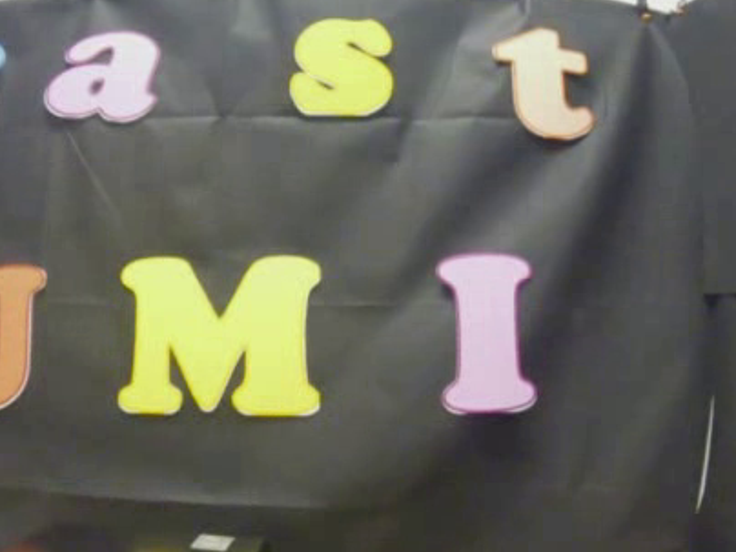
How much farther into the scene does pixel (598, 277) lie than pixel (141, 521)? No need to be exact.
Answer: 208 millimeters.
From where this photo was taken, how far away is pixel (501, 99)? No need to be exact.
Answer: 1163 millimeters.
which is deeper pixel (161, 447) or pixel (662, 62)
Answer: Pixel (662, 62).
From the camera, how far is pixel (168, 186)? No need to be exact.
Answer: 1049 millimeters.
